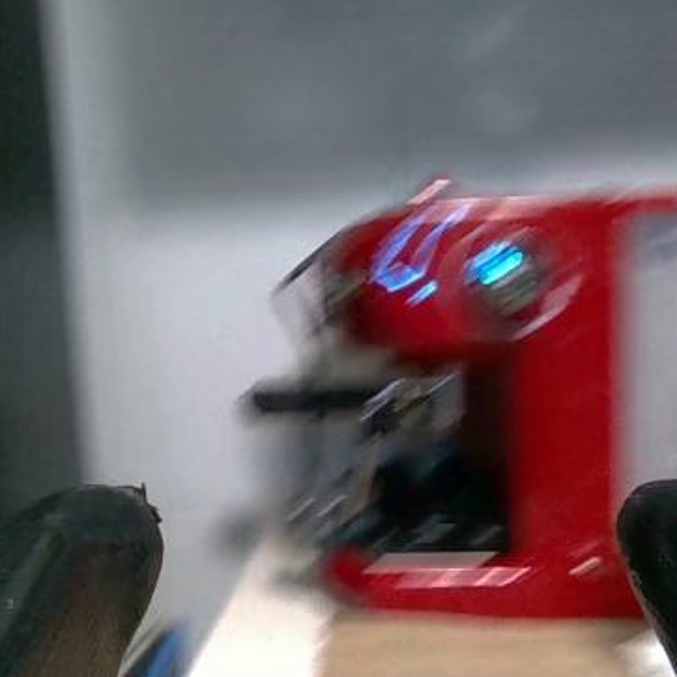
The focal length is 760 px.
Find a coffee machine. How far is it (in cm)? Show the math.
Location: (545, 335)
Edges: (466, 613), (479, 196)
Size in the image = √((479 − 466)² + (613 − 196)²) = 417 px
True size ≈ 26.7 cm
Distance = focal length × true size ÷ size in the image = 760 × 26.7 ÷ 417 = 48.7 cm
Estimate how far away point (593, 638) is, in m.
0.47
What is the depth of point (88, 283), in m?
0.72
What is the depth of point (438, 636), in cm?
47.6
